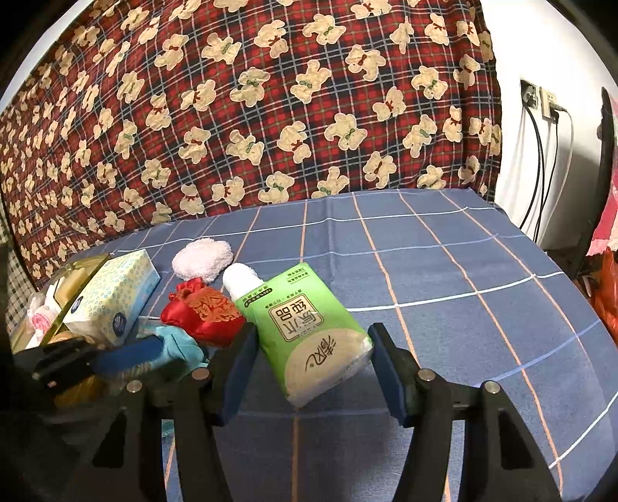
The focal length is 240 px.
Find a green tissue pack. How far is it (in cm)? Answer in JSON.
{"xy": [309, 332], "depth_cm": 11.1}
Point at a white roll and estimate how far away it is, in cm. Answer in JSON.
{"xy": [240, 278], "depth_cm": 21.6}
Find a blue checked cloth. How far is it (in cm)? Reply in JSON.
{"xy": [444, 278], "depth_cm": 21.9}
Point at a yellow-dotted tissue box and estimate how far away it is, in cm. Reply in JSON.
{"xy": [112, 297], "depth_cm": 18.7}
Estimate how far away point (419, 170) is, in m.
0.411
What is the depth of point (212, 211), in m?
0.467
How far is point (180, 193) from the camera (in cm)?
42.7
